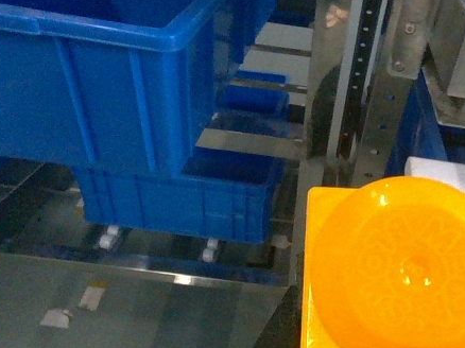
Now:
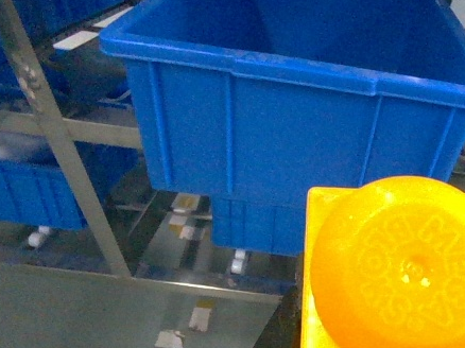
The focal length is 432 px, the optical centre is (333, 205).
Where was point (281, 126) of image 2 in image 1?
out of view
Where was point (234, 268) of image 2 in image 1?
[103, 244]
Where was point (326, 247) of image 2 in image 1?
moved
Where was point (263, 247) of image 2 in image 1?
[135, 223]
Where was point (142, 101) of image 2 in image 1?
out of view
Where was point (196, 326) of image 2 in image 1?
[86, 305]
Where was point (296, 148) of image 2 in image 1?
[3, 94]
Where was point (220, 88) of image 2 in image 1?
out of view
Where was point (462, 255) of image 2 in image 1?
moved
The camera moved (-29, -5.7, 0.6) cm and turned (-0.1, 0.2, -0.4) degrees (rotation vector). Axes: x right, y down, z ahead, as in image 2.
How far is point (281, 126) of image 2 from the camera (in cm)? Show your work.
In image 1: out of view, so can't triangulate
Depth ≈ 40.1 cm
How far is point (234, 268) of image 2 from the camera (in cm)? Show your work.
In image 1: (103, 244)
Lens distortion: small
Corrected for the turn = (103, 244) rotated by (0.1, -0.2, 0.4) degrees = (101, 242)
Disparity in x = 101 - 234 = -133 px
Pixels from centre = 101 - 333 = -232 px
Depth = (focal length * move right - pixels from centre * move ahead) / disparity = (432 * (-29) - (-232) * 0.6) / (-133) = (-12528 - (-139.2)) / (-133) = -12388.8 / (-133) = 93.1 cm
